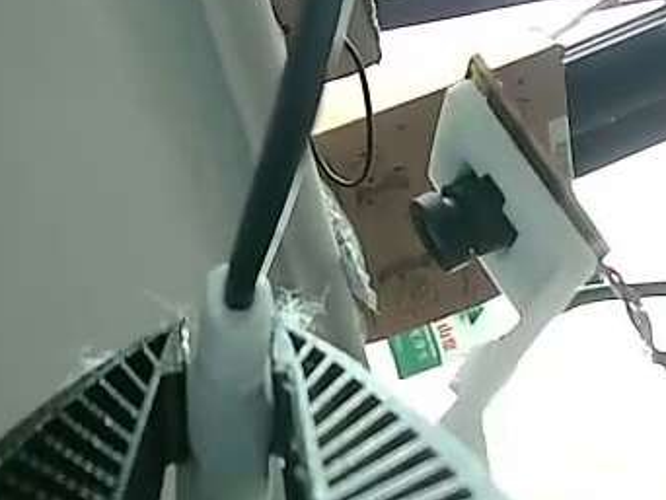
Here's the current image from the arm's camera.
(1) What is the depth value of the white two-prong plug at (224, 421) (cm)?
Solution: 12.0 centimeters
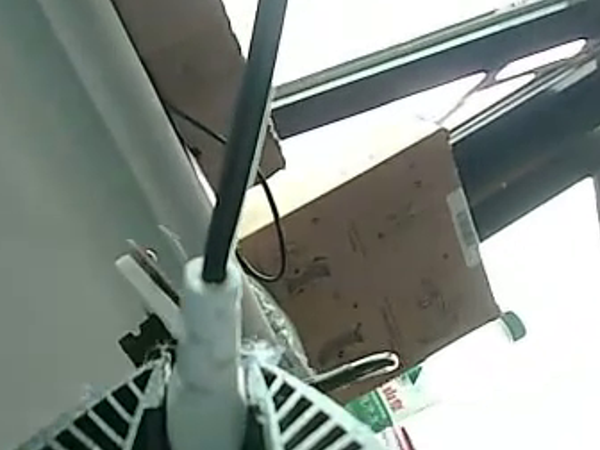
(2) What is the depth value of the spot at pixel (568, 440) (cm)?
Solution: 121.9 centimeters
